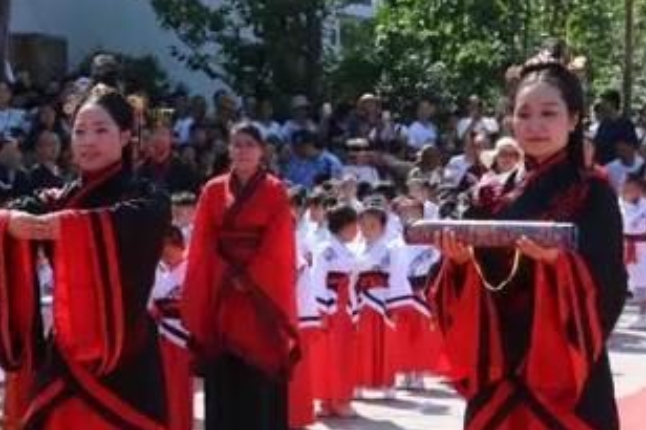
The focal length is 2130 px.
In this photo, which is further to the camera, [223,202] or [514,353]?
[223,202]

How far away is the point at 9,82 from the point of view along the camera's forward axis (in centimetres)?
1889

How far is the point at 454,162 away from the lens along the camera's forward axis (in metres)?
19.5

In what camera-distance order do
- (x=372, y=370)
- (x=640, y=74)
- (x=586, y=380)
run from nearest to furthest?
(x=586, y=380)
(x=372, y=370)
(x=640, y=74)

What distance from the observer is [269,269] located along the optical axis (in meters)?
11.4

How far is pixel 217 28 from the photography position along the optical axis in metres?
24.6

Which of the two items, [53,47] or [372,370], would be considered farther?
[53,47]

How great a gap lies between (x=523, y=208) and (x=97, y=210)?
1.41m

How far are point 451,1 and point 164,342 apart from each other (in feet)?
46.9

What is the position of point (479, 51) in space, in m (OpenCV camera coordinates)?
(1.87, -1.96, 25.50)

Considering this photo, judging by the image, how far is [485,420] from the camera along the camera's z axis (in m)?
6.33

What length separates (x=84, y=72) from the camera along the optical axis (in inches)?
899

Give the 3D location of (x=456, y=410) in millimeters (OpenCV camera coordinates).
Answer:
(860, 1260, 13757)

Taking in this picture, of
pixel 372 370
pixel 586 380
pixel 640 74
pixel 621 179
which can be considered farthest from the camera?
pixel 640 74

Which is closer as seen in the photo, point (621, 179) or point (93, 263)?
point (93, 263)

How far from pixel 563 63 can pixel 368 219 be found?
7.61 meters

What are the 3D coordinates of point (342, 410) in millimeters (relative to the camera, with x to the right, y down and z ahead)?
(126, 1232, 13435)

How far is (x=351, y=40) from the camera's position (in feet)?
88.9

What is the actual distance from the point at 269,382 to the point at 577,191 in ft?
17.7

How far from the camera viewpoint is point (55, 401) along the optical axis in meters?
6.92

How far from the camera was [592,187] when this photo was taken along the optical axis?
6401 millimetres

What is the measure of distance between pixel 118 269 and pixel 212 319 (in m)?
4.70

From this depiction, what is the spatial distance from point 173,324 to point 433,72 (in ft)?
44.1
